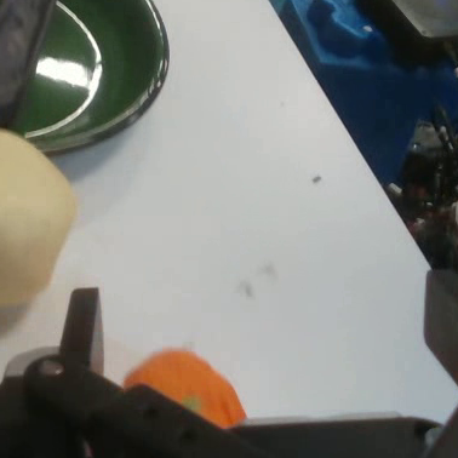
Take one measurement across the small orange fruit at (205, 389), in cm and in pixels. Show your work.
True size ≈ 4.3 cm
Endpoints: (141, 362), (242, 405)
Size in the image = √((242 - 141)² + (405 - 362)²) = 110 px
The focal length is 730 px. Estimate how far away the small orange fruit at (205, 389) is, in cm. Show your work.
Depth = focal length · true size / size in the image = 730 · 4.3 / 110 = 28.5 cm
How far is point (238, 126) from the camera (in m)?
0.470
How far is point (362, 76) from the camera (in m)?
1.026
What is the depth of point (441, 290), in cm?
16.3
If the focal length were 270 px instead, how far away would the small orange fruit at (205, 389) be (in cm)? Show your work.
Depth = focal length · true size / size in the image = 270 · 4.3 / 110 = 10.6 cm
